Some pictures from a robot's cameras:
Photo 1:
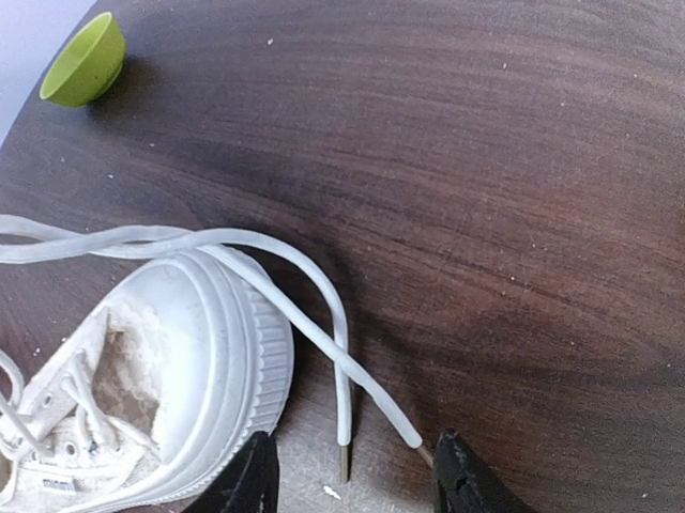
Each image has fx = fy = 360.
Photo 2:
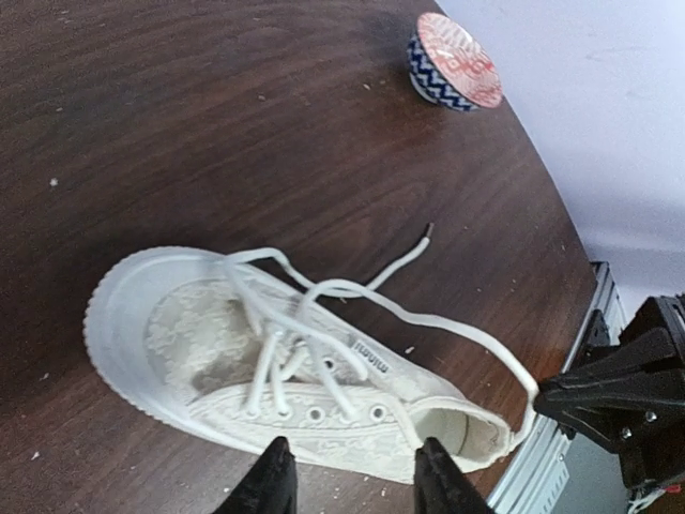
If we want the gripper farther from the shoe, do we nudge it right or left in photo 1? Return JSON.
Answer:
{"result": "right"}
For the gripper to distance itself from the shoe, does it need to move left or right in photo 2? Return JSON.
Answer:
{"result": "right"}
